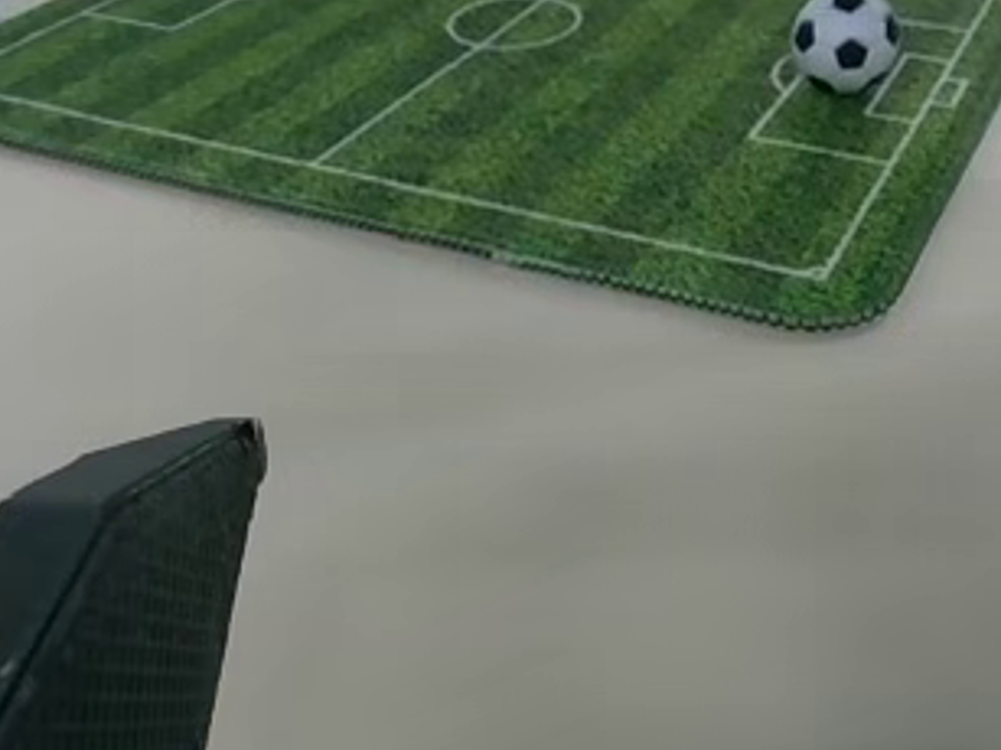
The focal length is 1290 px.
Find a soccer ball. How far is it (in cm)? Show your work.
Location: (846, 34)
Endpoints: (793, 39), (898, 39)
Span in the image = 898 - 793 = 105 px
Real span ~ 2.2 cm
Depth = focal length * real span / span in the image = 1290 * 2.2 / 105 = 27.0 cm
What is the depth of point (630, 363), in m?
0.206
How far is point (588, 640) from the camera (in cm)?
15.6
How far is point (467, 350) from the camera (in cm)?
21.0
